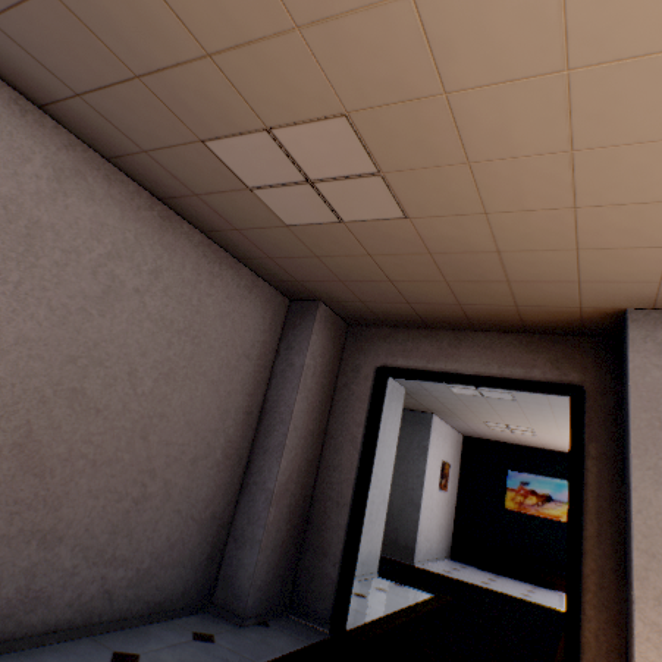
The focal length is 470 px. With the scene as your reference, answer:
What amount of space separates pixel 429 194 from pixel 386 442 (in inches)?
230

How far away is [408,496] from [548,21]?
9.88 metres

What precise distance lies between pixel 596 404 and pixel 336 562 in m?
2.86

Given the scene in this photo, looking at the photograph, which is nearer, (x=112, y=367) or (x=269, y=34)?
(x=269, y=34)

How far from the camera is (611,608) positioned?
3.76 m

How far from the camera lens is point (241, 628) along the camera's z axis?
422cm

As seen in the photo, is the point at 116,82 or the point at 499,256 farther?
the point at 499,256

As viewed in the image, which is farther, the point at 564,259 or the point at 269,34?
the point at 564,259

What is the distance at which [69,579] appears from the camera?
129 inches

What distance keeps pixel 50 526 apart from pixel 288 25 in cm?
323

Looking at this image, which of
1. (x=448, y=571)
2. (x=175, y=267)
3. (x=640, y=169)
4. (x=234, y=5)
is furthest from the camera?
(x=448, y=571)

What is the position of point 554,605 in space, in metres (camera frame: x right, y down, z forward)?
(4.01, 4.86, 8.90)

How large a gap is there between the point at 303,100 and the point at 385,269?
1.91 meters

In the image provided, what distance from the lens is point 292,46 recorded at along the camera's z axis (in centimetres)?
195

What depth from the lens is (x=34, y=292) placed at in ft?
9.50

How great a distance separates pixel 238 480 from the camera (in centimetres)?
472

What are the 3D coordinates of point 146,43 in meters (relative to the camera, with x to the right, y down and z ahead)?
(-0.88, -1.37, 2.11)

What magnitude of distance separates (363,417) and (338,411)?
31cm

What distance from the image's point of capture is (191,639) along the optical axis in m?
3.77

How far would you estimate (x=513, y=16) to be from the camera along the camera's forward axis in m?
1.61

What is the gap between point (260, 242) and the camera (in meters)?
3.98

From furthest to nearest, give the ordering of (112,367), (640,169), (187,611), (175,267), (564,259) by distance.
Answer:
(187,611) → (175,267) → (112,367) → (564,259) → (640,169)

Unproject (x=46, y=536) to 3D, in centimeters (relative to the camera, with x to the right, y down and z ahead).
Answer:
(-178, 127, 312)
